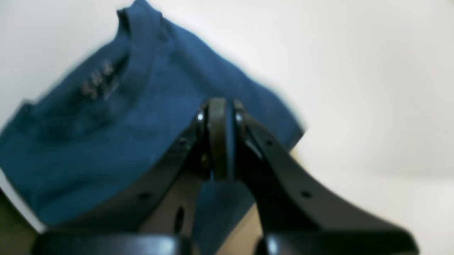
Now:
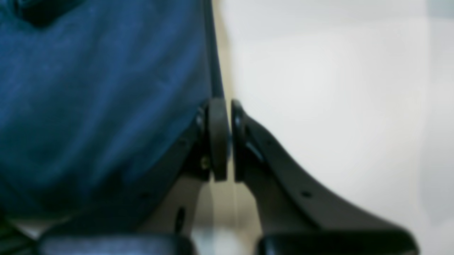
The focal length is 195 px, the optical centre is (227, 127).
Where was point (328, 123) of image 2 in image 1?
out of view
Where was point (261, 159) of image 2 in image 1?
on the gripper
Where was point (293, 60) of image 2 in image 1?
[373, 201]
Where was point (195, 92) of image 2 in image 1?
hidden
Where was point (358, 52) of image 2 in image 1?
[430, 210]
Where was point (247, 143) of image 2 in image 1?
on the gripper
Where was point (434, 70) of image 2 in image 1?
out of view
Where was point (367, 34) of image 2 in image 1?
[440, 195]
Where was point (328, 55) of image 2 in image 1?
[404, 205]
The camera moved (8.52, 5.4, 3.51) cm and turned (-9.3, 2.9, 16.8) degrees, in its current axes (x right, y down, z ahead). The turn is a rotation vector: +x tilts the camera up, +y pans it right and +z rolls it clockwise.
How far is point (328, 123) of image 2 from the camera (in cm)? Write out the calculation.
Same point in image 1: out of view, so can't triangulate
Depth by eye ≈ 15.3 cm
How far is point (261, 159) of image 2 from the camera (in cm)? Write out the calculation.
Same point in image 1: it moves with the camera, so can't triangulate
Depth by eye ≈ 7.5 cm
